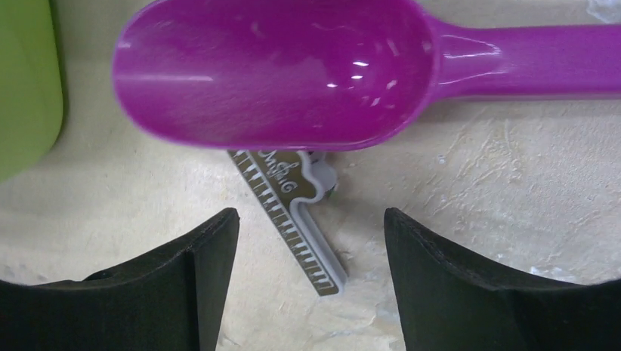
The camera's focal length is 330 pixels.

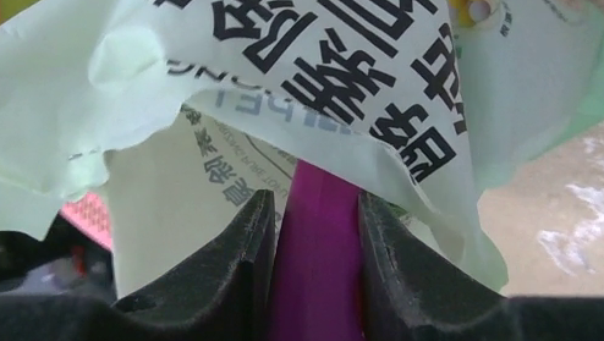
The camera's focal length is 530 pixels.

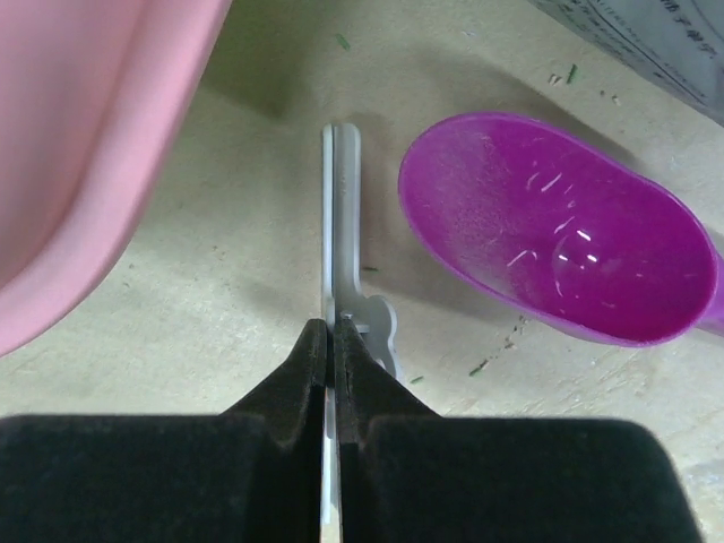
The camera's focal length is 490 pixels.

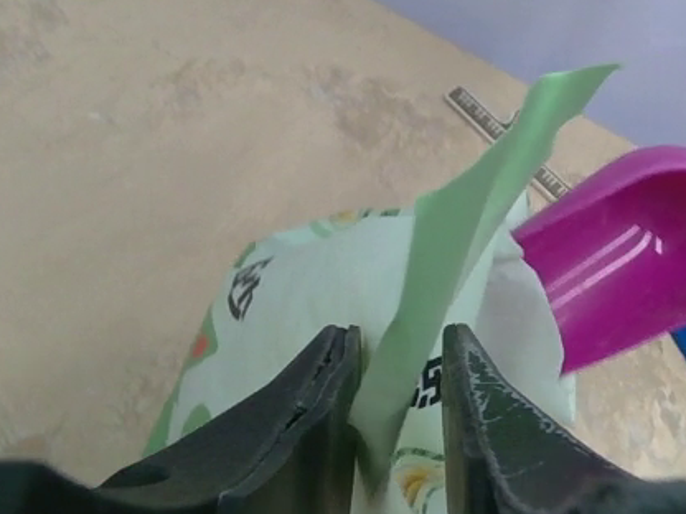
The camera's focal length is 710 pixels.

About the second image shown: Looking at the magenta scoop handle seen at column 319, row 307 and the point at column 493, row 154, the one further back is the point at column 493, row 154.
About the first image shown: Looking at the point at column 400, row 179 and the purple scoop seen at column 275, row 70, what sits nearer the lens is the purple scoop seen at column 275, row 70.
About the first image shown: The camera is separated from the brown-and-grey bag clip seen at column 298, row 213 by 0.175 m.
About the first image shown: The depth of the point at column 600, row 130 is 0.130 m.
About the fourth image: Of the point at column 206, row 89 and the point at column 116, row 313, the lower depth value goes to the point at column 116, row 313.
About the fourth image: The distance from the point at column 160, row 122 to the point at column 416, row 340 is 0.435 m.
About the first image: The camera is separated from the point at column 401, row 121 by 0.113 m.
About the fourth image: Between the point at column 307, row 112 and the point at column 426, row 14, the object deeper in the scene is the point at column 426, row 14.
